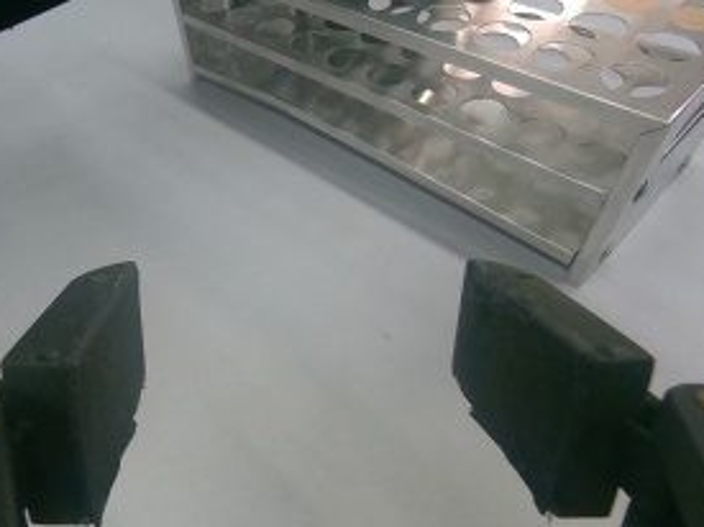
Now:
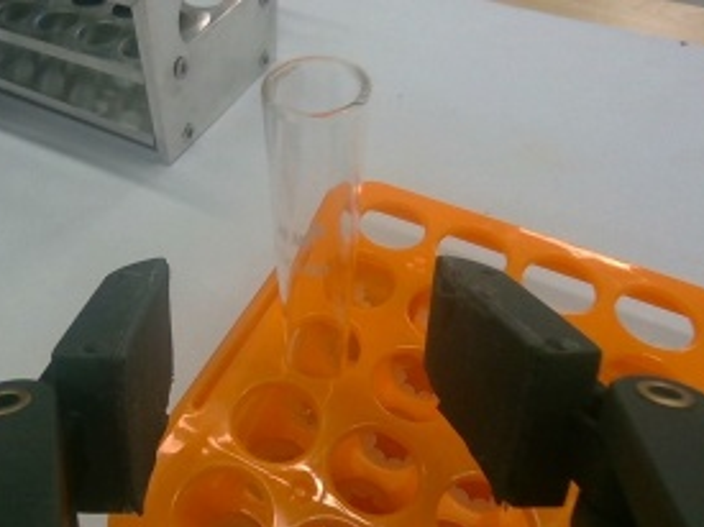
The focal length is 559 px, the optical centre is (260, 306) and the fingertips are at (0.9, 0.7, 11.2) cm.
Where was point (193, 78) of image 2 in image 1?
[641, 197]
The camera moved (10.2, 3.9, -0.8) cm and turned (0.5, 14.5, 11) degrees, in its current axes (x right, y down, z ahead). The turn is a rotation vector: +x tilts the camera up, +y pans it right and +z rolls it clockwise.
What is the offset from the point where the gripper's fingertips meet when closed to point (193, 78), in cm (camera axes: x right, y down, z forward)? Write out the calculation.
In image 1: (641, 197)
Lens distortion: small
Without the rotation = (641, 197) rotated by (-0.5, -14.5, -11) degrees = (438, 165)
Shift in x = 438 − 193 = 245 px
Pixels from centre = 438 − 260 = 178 px
Depth = (focal length × move right − pixels from centre × move ahead) ÷ shift = (559 × 10.2 − 178 × (-0.8)) ÷ 245 = (5701.8 − (-142.4)) ÷ 245 = 5844.2 ÷ 245 = 23.9 cm
Right of the camera = (x − centre x) × depth ÷ focal length = (193 − 260) × 23.9 ÷ 559 = -2.9 cm
Down from the camera = (y − centre y) × depth ÷ focal length = (78 − 306) × 23.9 ÷ 559 = -9.7 cm
Offset = (right, down, depth) − fingertips = (-2.9, -9.7, 23.9) − (0.9, 0.7, 11.2) = (-3.8, -10.4, 12.7) cm
Is that point where the fingertips would close? no
